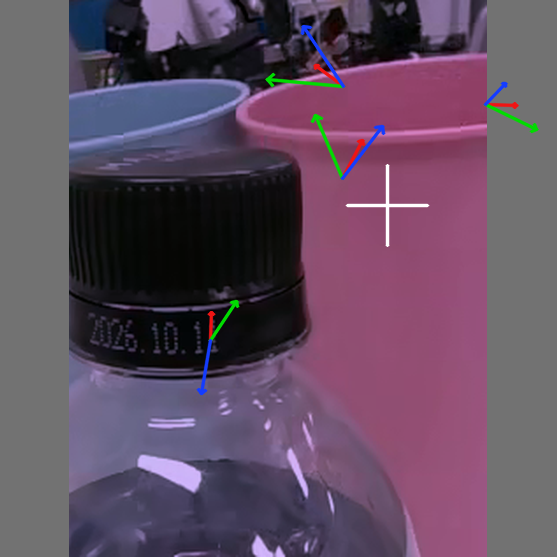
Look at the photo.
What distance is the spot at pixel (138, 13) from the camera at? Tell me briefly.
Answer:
About 0.935 m from the camera.
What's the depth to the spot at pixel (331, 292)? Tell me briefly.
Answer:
I'd estimate 0.288 m.
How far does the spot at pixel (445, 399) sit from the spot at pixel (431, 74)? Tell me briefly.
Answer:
It's about 0.181 m.
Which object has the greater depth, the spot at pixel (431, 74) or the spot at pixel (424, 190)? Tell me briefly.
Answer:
The spot at pixel (431, 74).
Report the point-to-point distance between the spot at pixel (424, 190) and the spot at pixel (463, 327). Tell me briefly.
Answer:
About 0.059 m apart.
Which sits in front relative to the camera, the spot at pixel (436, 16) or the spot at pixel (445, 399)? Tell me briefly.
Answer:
Looks like the spot at pixel (445, 399).
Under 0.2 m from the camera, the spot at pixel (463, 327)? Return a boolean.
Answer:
False
